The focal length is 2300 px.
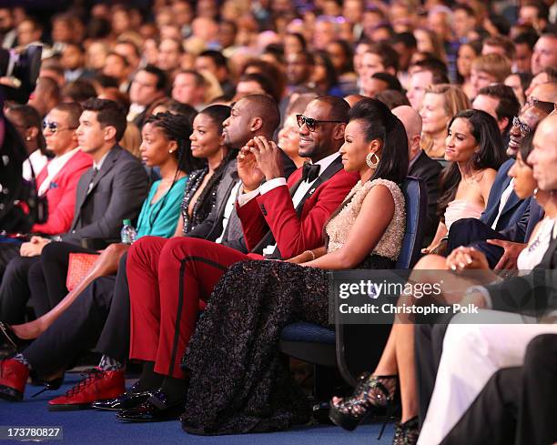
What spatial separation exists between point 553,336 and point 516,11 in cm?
1983

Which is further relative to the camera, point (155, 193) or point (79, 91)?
point (79, 91)

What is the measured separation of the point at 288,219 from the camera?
10.3m

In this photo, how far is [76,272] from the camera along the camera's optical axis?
12203mm

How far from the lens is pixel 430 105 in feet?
43.5

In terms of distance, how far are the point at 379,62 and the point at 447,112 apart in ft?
12.9

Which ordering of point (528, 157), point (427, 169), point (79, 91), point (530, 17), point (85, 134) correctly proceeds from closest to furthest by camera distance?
point (528, 157) < point (427, 169) < point (85, 134) < point (79, 91) < point (530, 17)

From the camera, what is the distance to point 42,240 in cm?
1340

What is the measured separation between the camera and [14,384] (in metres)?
11.1

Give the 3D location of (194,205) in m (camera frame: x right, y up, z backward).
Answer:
(-0.46, 0.09, -12.62)

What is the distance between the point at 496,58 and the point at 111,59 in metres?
8.02

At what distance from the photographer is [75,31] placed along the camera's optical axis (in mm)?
28781

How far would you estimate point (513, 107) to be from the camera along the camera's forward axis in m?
12.6

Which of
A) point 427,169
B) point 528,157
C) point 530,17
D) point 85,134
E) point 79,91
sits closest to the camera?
point 528,157

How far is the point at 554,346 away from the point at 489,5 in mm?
20512

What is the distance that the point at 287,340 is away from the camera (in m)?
9.60

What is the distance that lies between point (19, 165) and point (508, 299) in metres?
2.00

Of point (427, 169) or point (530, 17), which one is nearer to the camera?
point (427, 169)

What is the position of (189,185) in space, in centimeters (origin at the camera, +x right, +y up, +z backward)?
(-50, 21, -1290)

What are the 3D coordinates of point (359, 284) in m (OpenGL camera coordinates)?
(0.33, -0.25, -9.38)

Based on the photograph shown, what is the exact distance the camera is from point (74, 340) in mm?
11383

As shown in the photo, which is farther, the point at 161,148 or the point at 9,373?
the point at 161,148

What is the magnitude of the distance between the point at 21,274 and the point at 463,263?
5467mm
